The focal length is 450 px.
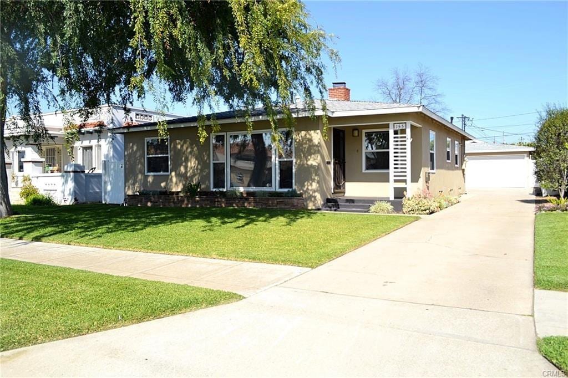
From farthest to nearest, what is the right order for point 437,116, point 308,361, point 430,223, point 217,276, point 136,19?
point 437,116
point 430,223
point 136,19
point 217,276
point 308,361

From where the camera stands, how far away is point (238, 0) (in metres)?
9.17

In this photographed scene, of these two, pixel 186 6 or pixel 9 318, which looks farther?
pixel 186 6

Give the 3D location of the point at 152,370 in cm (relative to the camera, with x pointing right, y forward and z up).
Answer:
(-107, 369, -149)

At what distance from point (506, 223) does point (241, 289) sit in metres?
8.52

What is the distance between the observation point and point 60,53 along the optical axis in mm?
9094

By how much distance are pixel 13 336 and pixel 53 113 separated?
2481 centimetres

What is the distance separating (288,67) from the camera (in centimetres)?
1105

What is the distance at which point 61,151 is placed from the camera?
24797 mm

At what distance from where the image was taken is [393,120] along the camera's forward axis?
14.7m

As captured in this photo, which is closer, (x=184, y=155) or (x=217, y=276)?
(x=217, y=276)

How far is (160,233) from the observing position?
10430 millimetres

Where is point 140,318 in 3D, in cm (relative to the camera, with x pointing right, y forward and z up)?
(-155, 485, -140)

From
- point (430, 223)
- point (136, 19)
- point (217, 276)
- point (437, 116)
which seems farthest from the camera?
point (437, 116)

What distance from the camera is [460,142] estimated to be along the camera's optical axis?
23.3 meters

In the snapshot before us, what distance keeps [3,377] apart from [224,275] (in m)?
3.42

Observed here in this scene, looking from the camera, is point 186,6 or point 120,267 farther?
point 186,6

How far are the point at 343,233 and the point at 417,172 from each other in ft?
21.7

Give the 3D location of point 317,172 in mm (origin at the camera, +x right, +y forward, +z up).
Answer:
(1107, 14867, 558)

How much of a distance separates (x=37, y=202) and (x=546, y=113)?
66.7ft

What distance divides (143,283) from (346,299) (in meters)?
2.78

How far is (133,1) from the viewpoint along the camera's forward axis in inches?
346

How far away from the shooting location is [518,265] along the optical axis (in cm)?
709
